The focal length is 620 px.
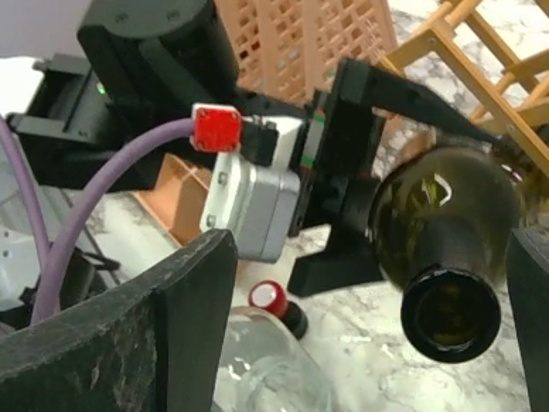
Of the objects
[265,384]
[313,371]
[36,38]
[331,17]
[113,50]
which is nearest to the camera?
[113,50]

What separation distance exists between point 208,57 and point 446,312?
0.20 m

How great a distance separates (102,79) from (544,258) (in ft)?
0.91

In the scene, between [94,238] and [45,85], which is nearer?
[45,85]

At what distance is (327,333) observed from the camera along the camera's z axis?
64.3 cm

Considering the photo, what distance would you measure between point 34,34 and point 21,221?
0.25 metres

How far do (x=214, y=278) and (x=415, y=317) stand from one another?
2.71 inches

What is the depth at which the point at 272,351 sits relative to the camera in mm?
511

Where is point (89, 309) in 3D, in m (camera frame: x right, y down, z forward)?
(-0.027, 0.015, 0.101)

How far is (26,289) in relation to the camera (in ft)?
1.97

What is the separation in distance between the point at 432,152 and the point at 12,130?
0.25 meters

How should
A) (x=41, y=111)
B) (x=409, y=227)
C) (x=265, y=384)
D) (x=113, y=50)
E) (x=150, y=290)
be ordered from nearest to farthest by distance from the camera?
(x=150, y=290)
(x=409, y=227)
(x=113, y=50)
(x=41, y=111)
(x=265, y=384)

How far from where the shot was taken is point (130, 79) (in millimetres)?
332

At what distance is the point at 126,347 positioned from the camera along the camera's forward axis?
0.10m

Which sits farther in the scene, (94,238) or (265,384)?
(94,238)

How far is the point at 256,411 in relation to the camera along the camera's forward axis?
542 mm

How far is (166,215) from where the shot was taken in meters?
0.78

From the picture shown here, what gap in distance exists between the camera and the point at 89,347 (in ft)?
0.28

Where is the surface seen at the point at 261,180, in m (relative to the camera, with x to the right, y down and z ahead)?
(-0.004, -0.011, 0.264)

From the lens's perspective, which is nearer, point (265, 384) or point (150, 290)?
point (150, 290)

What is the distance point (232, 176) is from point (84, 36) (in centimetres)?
11.8

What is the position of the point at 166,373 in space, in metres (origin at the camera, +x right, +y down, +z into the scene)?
(-0.017, 0.028, 0.110)

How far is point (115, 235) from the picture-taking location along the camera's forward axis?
82.3 centimetres
